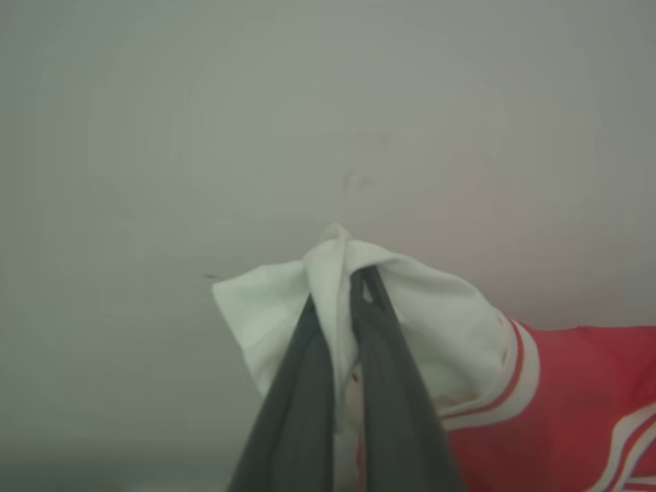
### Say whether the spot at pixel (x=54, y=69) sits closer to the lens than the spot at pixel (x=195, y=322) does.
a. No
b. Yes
b

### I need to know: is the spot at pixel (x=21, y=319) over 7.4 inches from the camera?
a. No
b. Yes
b

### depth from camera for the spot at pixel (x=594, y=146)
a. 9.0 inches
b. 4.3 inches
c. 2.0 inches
a

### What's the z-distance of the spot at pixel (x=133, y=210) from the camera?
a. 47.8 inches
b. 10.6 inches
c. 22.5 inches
b

